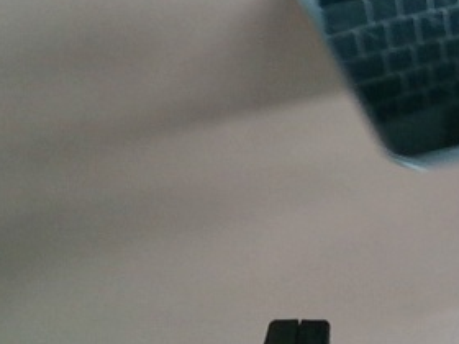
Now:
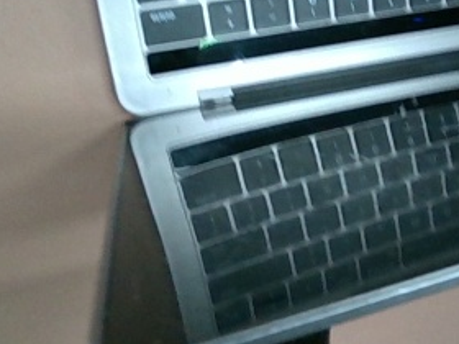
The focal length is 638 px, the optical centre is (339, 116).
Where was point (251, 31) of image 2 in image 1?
out of view
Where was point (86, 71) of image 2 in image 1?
out of view
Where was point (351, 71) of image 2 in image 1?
out of view
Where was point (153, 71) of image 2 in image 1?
out of view
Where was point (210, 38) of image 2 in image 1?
out of view
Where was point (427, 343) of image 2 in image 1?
out of view
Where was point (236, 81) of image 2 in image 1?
out of view
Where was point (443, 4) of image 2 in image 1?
out of view
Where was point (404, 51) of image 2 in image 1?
out of view
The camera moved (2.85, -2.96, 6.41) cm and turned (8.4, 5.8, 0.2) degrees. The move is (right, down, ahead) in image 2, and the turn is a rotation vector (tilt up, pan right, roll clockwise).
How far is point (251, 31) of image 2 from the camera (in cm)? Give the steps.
Match in image 1: out of view, so can't triangulate
Depth: about 28.5 cm
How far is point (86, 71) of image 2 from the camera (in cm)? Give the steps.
Match in image 1: out of view, so can't triangulate
Depth: about 27.1 cm
